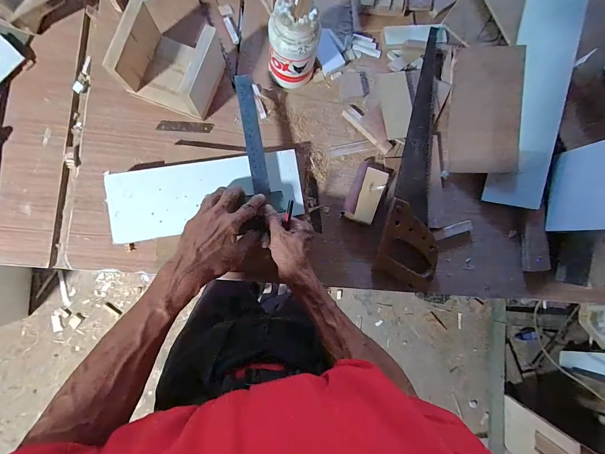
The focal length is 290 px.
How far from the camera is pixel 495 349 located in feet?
4.271

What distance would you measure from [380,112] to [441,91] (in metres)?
0.135

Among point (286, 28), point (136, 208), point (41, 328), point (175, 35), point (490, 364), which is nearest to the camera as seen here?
point (286, 28)

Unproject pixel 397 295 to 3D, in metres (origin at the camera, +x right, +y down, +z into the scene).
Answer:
(0.432, 0.308, 1.291)

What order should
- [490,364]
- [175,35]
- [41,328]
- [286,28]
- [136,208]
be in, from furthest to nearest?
[490,364] > [41,328] > [175,35] > [136,208] > [286,28]

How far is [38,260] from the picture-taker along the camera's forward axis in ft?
1.510

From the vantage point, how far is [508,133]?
0.522 metres

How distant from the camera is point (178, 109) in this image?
1.632 feet

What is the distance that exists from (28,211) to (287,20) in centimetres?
49.9

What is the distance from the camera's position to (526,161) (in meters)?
0.556

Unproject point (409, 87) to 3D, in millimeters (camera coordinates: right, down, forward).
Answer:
(196, -254, 521)

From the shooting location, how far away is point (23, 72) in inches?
18.51

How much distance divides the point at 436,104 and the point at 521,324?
1.319 m

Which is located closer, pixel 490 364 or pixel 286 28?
pixel 286 28

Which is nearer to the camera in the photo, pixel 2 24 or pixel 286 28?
pixel 286 28

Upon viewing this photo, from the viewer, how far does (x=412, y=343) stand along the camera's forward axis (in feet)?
4.309

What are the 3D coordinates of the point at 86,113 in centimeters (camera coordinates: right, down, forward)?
(-36.5, -19.2, 48.3)

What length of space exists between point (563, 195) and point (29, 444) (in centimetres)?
82.5

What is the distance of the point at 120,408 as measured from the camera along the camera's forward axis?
11.01 inches

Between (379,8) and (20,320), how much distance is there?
1.586 metres

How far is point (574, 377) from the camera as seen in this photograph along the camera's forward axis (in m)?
1.150

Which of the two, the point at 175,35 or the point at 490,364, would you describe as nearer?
the point at 175,35

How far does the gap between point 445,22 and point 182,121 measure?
533mm
